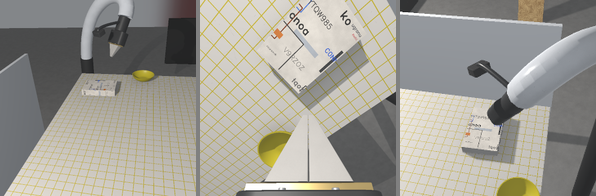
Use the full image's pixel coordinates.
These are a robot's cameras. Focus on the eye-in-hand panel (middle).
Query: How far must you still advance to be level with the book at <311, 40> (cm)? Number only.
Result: 16.0
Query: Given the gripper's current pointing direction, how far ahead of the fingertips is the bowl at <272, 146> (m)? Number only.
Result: 0.053
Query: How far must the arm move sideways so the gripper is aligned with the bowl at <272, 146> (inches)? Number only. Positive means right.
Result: -3.9
